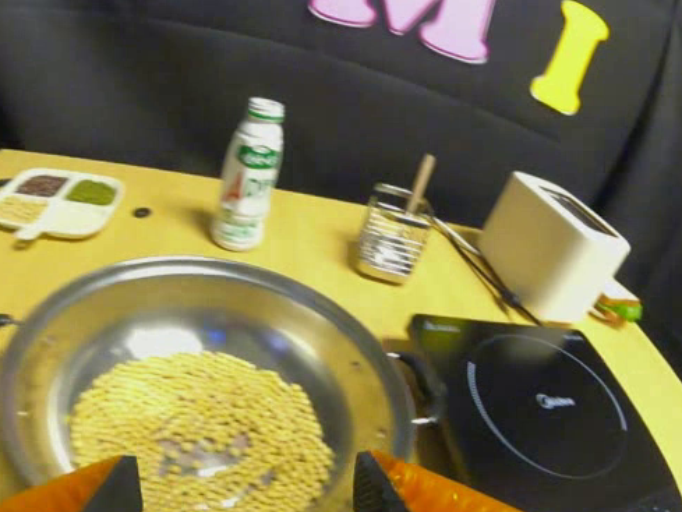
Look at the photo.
What's the range from the camera to the spot at [292, 493]? Answer: It's about 26.8 centimetres away.
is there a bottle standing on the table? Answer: yes, there is
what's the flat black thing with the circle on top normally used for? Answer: it's a cooktop, normally used for heating pots and pans to cook food.
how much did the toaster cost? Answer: can't tell from the photo
Between the spot at [180, 59] and the shiny silver steel pot located at [207, 300], what's closest to the camera? Answer: I'd say the shiny silver steel pot located at [207, 300].
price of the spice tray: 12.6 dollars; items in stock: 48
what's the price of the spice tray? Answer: 12.6 dollars
Check: the spot at [343, 409] nearer than 20 centimetres to camera? Answer: No.
